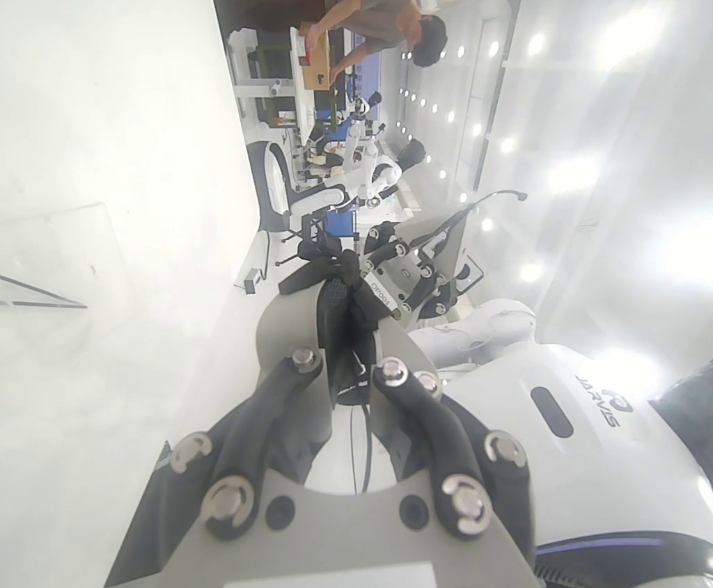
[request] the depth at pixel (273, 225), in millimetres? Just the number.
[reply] 2618
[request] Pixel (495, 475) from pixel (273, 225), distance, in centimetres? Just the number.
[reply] 272.4
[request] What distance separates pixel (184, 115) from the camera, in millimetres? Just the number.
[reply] 436
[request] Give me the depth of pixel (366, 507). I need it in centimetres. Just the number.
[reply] 6.3
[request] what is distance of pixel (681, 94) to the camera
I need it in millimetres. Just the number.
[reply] 3248
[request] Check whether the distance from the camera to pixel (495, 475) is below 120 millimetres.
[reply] yes
